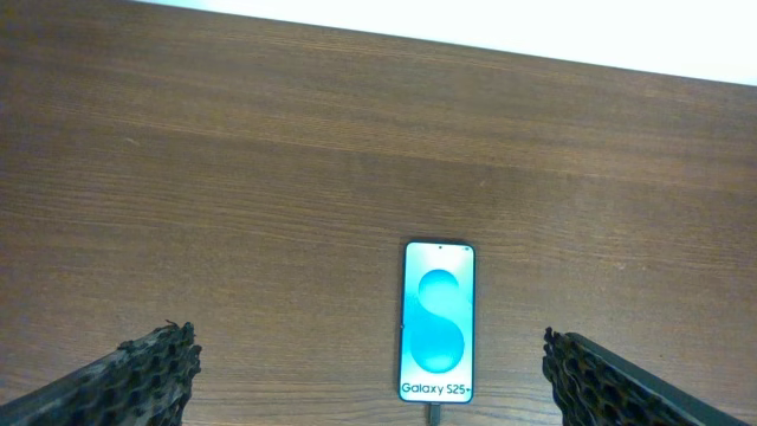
Query: length the phone at (438,342) please
Answer in centimeters. Digits only.
Result: 15.7
Query: will need to grip the phone at (438,342), how wide is it
Answer in centimeters. Digits only.
Result: 7.3
Query: Depth estimate for the phone at (438,342), please. Answer in centimeters. Digits only.
Result: 38.7
